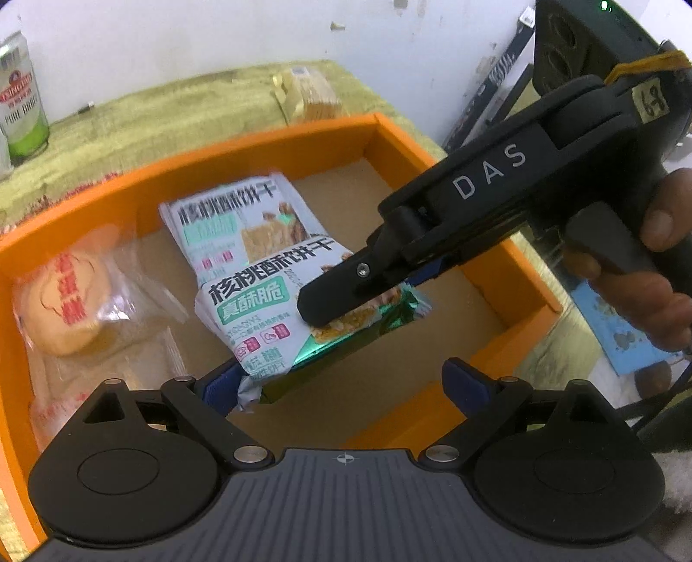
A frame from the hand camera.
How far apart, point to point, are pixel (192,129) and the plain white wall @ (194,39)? 6.6 inches
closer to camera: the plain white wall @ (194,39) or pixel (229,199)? Pixel (229,199)
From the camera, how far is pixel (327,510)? 1.8 inches
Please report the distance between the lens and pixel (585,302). 49.5 inches
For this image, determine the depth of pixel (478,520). 1.6 inches
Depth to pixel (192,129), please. 12.0 inches
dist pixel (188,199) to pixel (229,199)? 1.4 inches
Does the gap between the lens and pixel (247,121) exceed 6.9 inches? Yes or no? Yes
